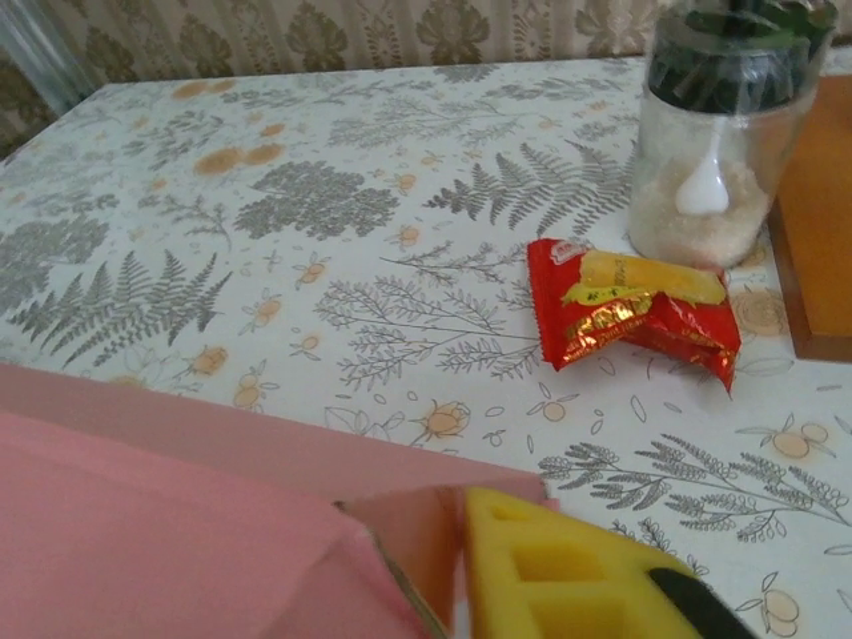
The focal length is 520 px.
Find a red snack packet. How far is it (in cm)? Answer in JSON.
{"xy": [595, 298], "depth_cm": 21.5}
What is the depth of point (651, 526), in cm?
18.9
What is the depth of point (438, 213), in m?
0.332
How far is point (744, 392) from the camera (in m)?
0.215
